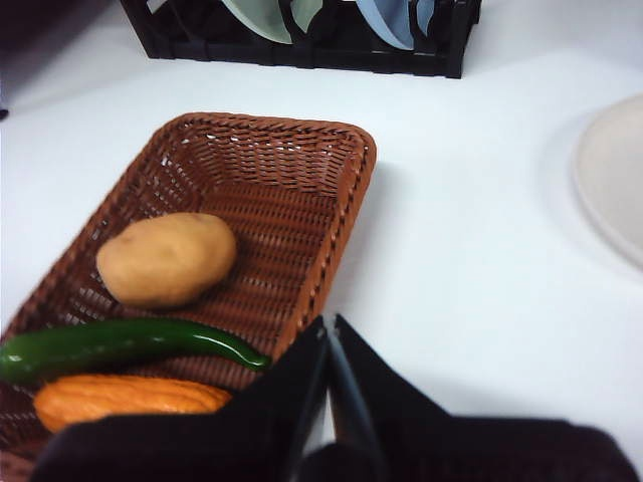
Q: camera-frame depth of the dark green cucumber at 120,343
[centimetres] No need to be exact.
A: The dark green cucumber at 120,343 sits about 28 centimetres away.
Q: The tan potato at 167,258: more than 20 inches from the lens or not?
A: No.
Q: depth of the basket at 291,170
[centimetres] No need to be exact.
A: Around 39 centimetres.
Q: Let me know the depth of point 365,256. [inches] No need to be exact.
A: That's 14 inches.
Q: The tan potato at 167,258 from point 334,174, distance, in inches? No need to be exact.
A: roughly 6 inches
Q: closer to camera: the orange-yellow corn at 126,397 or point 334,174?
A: The orange-yellow corn at 126,397 is nearer.
